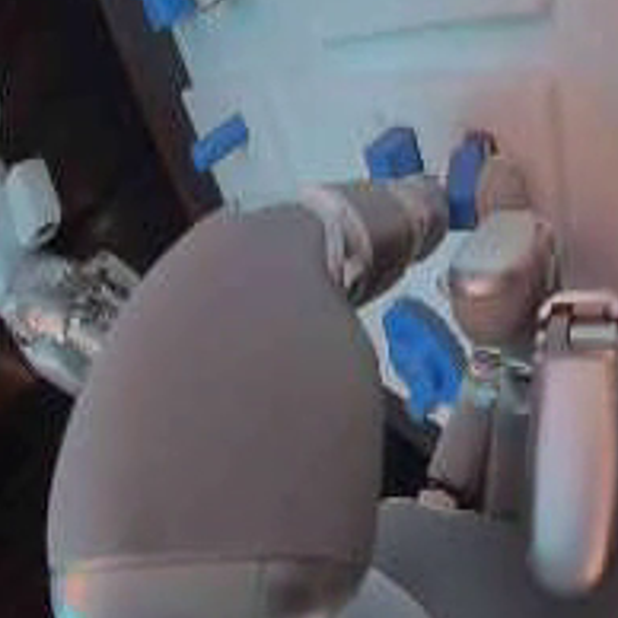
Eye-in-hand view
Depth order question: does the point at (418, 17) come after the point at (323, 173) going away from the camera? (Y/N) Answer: N
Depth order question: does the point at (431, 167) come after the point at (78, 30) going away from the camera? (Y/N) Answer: N
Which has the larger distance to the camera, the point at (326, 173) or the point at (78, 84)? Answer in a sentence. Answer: Of the point at (326, 173) and the point at (78, 84), the camera is farther from the point at (78, 84).
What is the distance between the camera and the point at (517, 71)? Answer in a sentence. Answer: From the lens, the point at (517, 71) is about 106 mm away.
